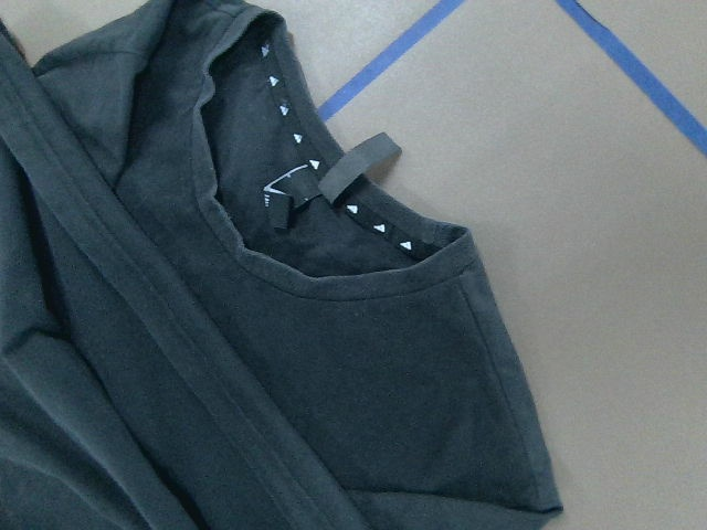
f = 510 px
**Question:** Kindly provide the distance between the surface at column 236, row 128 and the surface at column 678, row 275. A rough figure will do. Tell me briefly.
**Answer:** 26 centimeters or so.

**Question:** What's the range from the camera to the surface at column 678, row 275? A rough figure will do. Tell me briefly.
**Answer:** Approximately 26 centimeters.

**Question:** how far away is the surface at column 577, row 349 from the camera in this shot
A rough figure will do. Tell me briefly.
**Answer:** Looks like 27 centimeters.

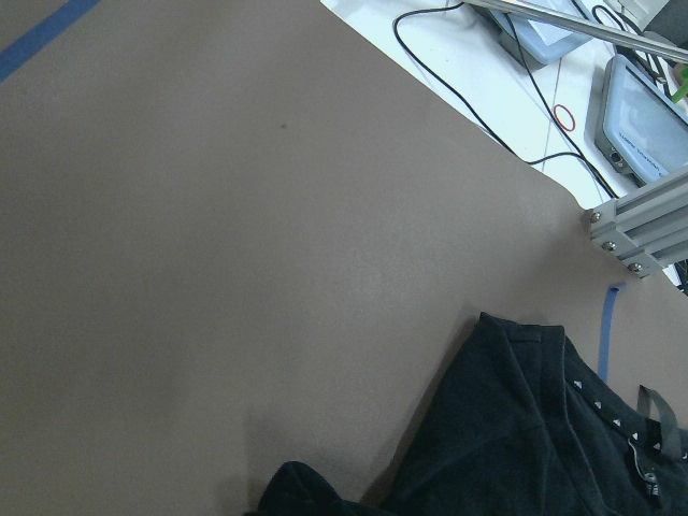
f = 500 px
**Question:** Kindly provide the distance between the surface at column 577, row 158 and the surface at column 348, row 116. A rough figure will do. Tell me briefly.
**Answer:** 45 centimeters or so.

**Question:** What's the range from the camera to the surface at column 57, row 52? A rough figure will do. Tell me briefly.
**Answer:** Approximately 24 centimeters.

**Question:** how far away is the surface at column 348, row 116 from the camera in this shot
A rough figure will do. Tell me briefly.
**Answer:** Looks like 32 centimeters.

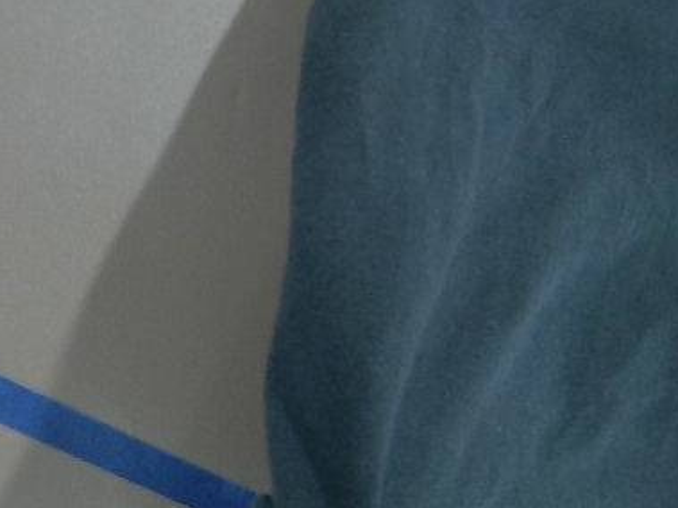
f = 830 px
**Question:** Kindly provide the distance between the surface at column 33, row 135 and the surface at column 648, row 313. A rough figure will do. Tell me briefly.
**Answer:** 18 centimeters or so.

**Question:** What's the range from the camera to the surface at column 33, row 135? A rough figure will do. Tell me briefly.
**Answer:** Approximately 18 centimeters.

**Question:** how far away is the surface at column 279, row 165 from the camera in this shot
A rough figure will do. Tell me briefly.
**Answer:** Looks like 21 centimeters.

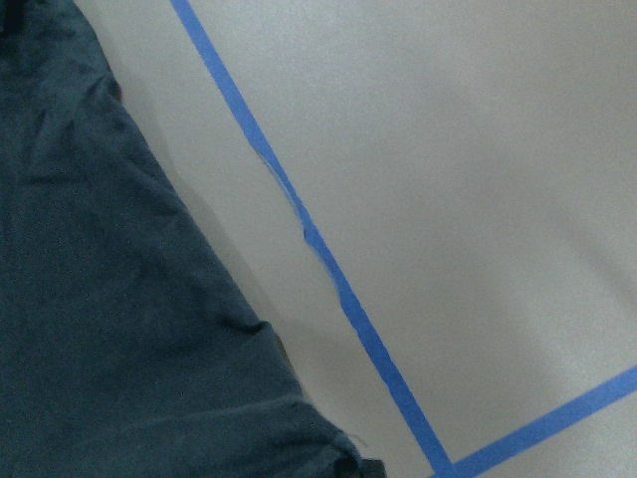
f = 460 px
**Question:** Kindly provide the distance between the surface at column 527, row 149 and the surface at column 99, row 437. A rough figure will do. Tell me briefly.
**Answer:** 27 centimeters or so.

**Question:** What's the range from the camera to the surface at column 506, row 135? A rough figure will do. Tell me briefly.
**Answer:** Approximately 25 centimeters.

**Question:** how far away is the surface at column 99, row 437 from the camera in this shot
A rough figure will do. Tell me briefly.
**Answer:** Looks like 23 centimeters.

